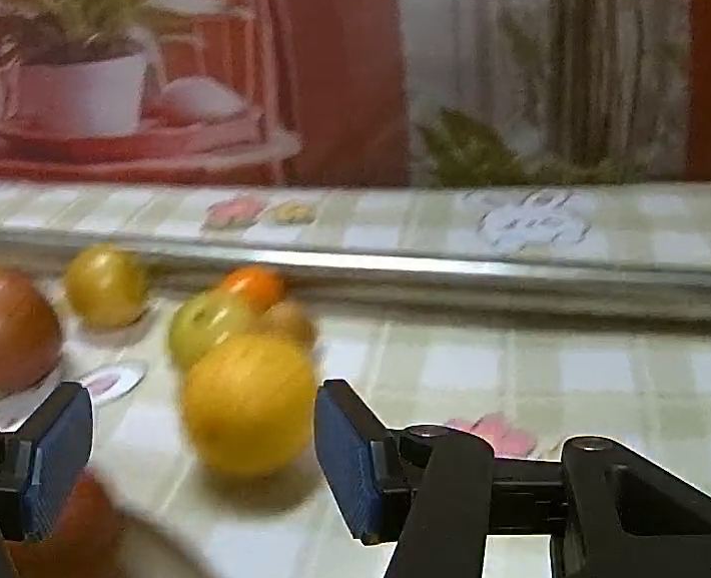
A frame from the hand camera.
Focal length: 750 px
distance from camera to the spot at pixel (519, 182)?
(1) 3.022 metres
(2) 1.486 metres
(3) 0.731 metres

3

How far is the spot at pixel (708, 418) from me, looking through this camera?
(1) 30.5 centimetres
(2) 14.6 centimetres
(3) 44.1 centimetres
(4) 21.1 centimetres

1

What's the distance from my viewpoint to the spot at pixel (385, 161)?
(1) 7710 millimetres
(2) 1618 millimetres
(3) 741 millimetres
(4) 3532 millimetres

3

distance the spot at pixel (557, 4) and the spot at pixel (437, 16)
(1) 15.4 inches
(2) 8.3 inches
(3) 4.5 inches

3

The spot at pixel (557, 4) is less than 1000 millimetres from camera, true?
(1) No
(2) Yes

2

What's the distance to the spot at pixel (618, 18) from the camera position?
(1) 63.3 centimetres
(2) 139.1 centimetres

1

